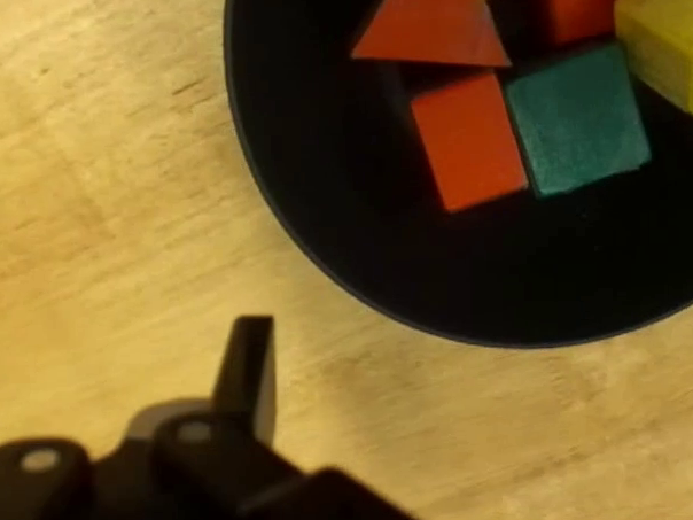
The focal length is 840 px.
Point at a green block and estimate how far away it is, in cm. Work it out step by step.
Pixel: (578, 122)
Edges: (559, 60), (594, 181)
Size in the image = √((594 − 559)² + (181 − 60)²) = 126 px
Actual size ≈ 4.0 cm
Depth = focal length × actual size ÷ size in the image = 840 × 4.0 ÷ 126 = 26.7 cm
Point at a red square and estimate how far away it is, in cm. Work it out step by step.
Pixel: (468, 141)
Edges: (449, 84), (488, 200)
Size in the image = √((488 − 449)² + (200 − 84)²) = 122 px
Actual size ≈ 3.7 cm
Depth = focal length × actual size ÷ size in the image = 840 × 3.7 ÷ 122 = 25.5 cm
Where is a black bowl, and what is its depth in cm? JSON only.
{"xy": [539, 263], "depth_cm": 28.1}
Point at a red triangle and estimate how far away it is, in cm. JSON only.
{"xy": [429, 14], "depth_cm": 23.8}
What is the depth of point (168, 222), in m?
0.307
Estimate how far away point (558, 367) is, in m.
0.331
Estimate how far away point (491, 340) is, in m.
0.252
